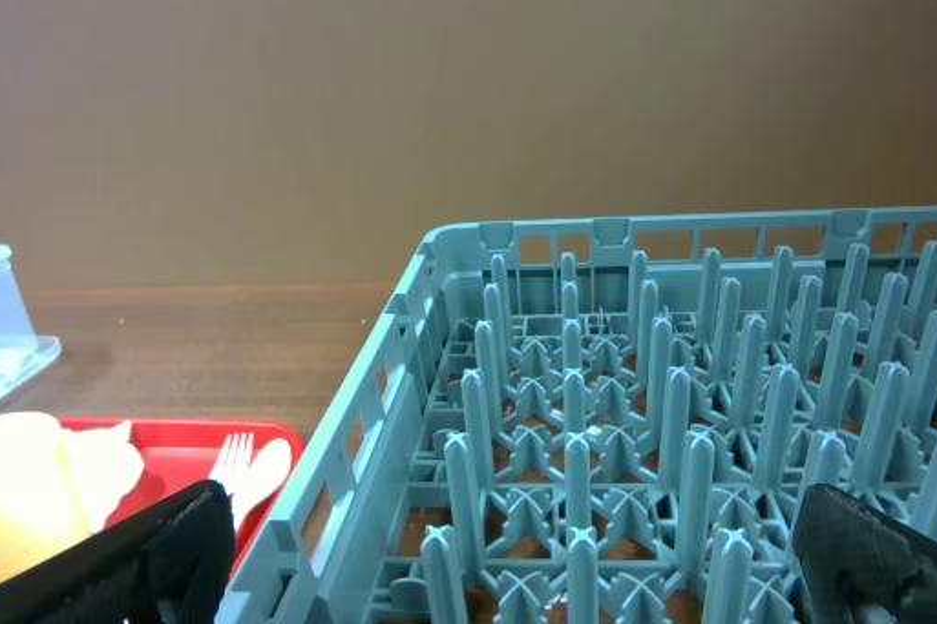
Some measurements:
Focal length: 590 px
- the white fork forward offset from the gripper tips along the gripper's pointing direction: 0.227 m
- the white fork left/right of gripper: Left
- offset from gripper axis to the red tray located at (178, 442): 0.232 m to the left / 0.188 m down
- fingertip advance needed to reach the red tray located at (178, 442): 0.250 m
